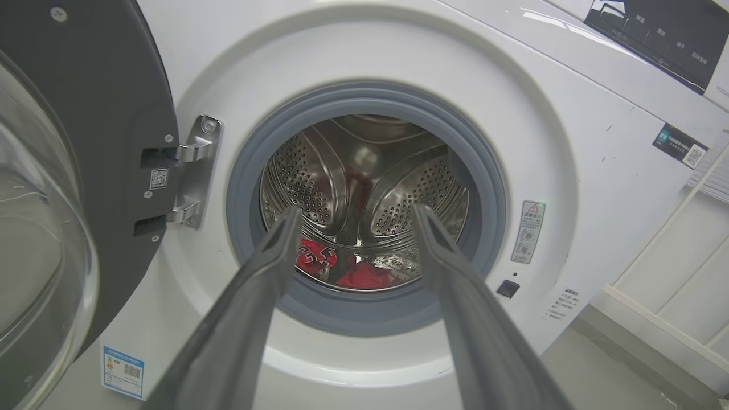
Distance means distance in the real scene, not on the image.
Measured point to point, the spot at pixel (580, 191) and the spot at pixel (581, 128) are 7 centimetres apart.
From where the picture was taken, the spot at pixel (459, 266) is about 8 centimetres away.
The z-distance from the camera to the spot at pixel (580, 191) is 30 centimetres.
